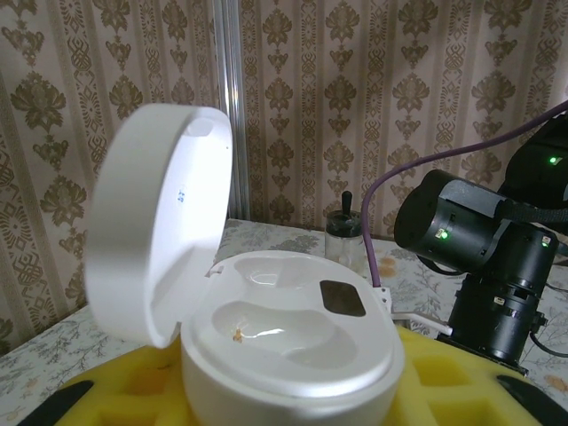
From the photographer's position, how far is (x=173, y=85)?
2.167 ft

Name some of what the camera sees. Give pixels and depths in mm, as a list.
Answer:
- white charging case (293, 355): 57 mm

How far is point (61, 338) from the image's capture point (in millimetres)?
449

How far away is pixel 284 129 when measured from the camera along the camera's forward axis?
79.7 centimetres

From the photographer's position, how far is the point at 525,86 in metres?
0.591

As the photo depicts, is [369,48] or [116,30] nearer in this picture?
[116,30]

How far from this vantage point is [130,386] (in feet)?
0.201

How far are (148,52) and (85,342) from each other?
473mm

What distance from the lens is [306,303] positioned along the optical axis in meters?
0.069

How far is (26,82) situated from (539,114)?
2.570ft

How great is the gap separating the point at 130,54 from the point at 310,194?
0.461 m

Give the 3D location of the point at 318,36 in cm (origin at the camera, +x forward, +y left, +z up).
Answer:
(70.3, -6.4, 36.1)

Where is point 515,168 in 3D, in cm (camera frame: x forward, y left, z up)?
(28.8, -19.2, 3.8)

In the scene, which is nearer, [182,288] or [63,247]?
[182,288]

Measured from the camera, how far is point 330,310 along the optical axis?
6.7 cm

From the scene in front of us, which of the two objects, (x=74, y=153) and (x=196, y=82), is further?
(x=196, y=82)

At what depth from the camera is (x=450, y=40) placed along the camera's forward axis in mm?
616

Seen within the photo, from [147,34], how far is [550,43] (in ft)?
2.213
